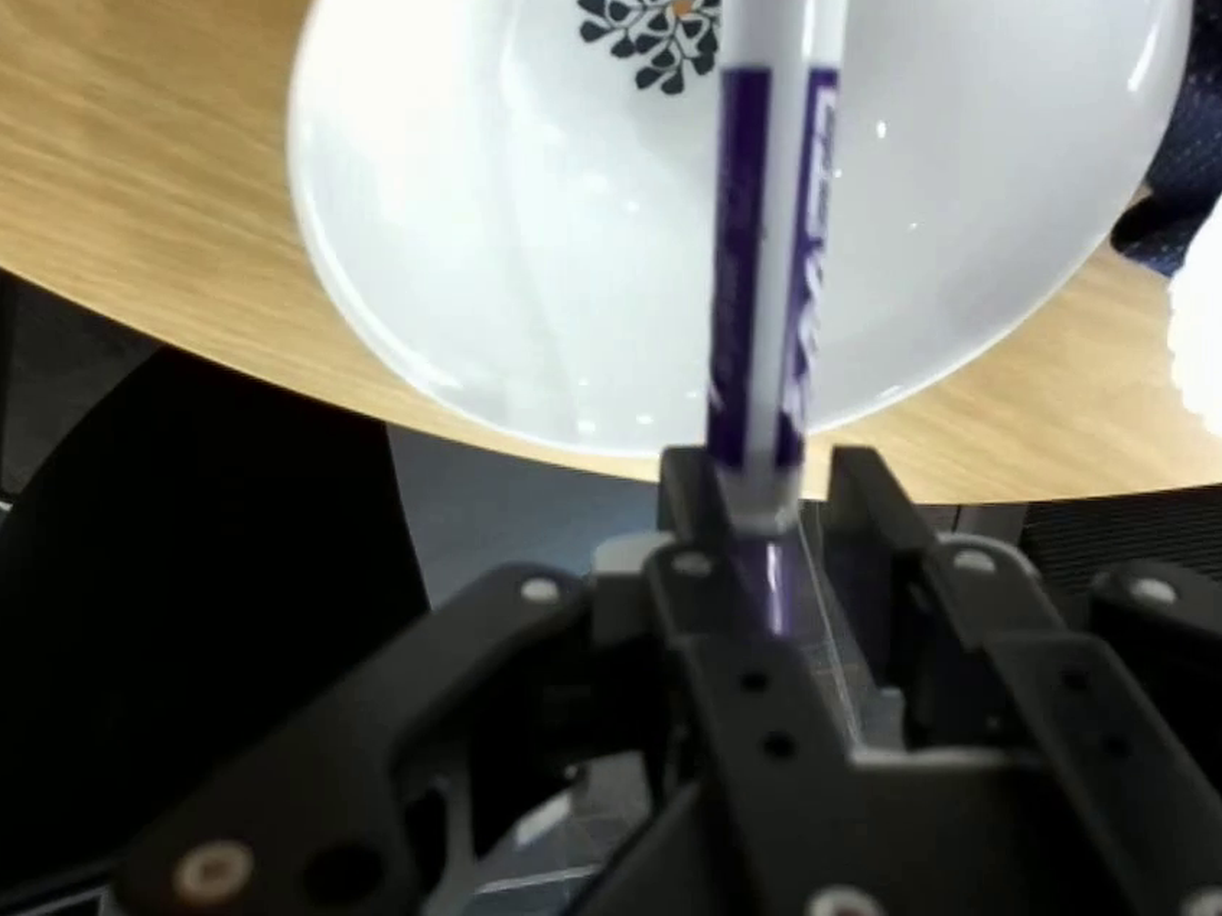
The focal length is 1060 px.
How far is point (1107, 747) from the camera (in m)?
0.088
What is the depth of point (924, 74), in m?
0.206
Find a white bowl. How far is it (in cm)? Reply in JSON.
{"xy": [508, 238], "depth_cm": 21.6}
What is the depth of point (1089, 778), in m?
0.084
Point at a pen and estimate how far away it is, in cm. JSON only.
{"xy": [761, 238], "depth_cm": 14.0}
